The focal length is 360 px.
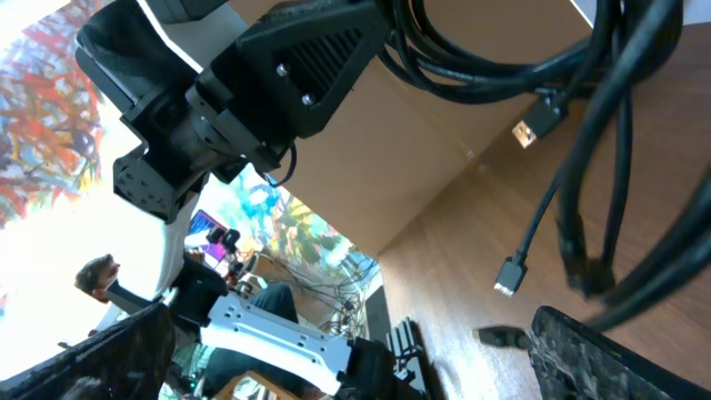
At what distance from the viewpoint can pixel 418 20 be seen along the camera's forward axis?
0.174m

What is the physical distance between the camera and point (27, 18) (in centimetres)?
234.8

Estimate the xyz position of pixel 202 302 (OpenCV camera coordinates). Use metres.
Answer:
(-0.195, 0.136, 0.468)

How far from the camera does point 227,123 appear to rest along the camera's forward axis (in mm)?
195

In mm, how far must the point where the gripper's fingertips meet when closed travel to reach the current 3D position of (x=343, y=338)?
431

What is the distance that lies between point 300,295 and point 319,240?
47.1 cm

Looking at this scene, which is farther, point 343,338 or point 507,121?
point 507,121

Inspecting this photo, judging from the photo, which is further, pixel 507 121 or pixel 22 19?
pixel 22 19

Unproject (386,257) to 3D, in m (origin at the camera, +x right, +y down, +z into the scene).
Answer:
(0.093, 0.165, 1.015)

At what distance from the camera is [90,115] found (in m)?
2.555

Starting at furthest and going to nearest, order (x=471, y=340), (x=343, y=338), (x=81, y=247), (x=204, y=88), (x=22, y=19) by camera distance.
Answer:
(x=81, y=247) → (x=22, y=19) → (x=471, y=340) → (x=343, y=338) → (x=204, y=88)

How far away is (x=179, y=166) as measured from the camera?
0.283 metres

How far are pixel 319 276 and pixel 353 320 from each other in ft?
1.640

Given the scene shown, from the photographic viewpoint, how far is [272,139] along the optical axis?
211 millimetres

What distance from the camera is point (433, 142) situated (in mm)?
952

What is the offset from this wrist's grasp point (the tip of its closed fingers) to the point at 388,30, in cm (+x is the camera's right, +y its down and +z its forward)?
(1.7, -11.3, 7.4)

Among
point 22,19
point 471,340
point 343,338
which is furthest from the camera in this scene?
point 22,19

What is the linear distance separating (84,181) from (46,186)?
0.265 metres

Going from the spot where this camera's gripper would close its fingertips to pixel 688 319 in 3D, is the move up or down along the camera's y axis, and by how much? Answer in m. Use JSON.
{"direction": "down", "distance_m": 0.089}

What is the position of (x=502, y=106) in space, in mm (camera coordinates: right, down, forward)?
(383, -236, 920)

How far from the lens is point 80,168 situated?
2.638 meters

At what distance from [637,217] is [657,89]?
28.2 cm

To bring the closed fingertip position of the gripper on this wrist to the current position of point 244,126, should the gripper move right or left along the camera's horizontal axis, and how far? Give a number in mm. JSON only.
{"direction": "left", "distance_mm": 58}

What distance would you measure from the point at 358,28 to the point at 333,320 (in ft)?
9.834

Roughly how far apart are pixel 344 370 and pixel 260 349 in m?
0.112

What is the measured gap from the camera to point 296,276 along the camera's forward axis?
3.023 m

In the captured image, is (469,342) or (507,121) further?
(507,121)
